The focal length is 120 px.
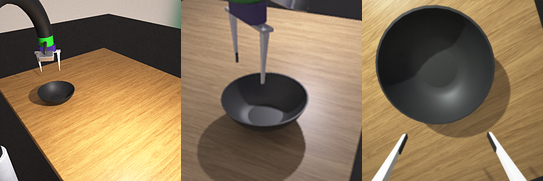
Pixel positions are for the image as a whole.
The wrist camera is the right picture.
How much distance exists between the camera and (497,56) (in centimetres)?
23.1

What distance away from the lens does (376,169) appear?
0.32 m

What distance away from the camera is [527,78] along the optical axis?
24.9 centimetres

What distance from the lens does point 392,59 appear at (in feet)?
0.63

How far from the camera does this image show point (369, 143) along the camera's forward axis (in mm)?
287

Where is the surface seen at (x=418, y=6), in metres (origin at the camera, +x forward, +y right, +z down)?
(0.197, -0.057, -0.141)

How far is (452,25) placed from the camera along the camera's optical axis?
18.1 centimetres

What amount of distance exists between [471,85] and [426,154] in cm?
21.9

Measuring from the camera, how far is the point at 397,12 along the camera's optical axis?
0.20 m

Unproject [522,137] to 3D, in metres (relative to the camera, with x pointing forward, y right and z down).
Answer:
(0.299, 0.171, 0.115)

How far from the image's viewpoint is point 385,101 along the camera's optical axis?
252 millimetres

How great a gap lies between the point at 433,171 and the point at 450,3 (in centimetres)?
39.3

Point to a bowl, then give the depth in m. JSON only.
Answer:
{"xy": [435, 64], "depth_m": 0.227}
